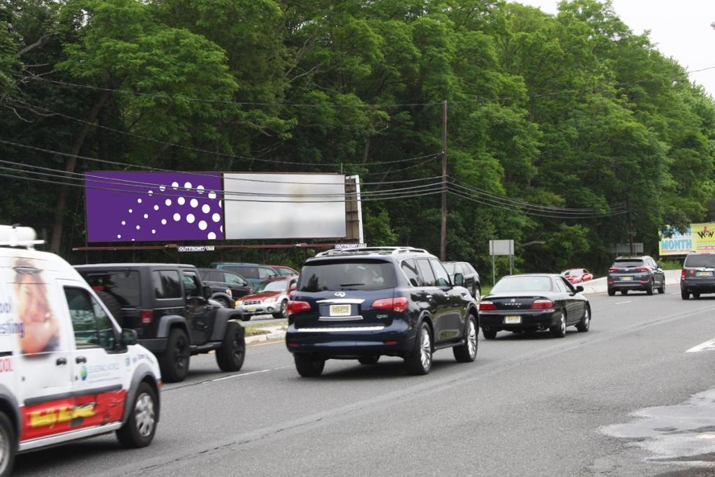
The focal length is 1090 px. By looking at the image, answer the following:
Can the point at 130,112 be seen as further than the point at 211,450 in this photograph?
Yes

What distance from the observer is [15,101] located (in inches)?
2025

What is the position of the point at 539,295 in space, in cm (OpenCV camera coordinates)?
(384, 120, 2300)

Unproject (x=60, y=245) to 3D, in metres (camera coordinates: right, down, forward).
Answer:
(-15.24, 0.36, 55.84)

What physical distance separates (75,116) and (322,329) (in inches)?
1687

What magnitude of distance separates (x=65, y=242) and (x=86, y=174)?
850 centimetres

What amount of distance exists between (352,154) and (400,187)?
195 inches

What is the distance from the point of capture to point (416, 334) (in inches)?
611

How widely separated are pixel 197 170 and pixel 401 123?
16189mm

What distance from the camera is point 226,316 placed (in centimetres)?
1747

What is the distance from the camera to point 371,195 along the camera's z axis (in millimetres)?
69875

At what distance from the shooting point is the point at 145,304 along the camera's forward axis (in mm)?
15188

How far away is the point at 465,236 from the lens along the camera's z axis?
7250 cm

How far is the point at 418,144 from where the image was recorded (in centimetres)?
7231

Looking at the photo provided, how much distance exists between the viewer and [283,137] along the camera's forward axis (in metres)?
58.8

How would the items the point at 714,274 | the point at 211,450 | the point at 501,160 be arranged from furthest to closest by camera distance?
the point at 501,160 → the point at 714,274 → the point at 211,450

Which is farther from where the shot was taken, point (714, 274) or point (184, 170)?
point (184, 170)

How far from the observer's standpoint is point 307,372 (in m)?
16.2

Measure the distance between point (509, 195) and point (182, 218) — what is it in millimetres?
31941

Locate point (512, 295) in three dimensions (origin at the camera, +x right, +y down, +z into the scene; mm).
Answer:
(3303, 1202, 23141)

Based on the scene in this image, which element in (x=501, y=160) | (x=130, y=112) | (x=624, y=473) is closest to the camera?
(x=624, y=473)

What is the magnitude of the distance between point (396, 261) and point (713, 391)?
4.77 m

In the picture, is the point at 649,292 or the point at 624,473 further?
the point at 649,292
